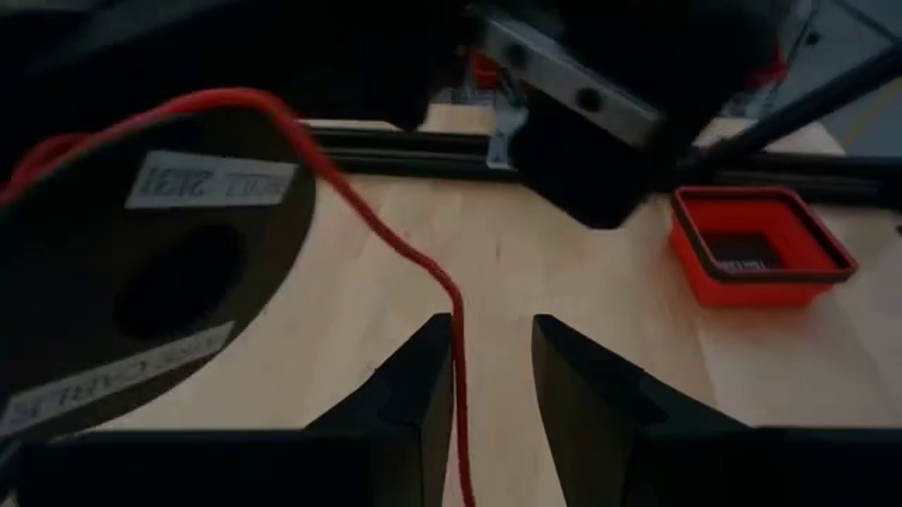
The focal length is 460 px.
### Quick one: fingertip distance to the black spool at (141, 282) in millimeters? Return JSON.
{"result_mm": 73}

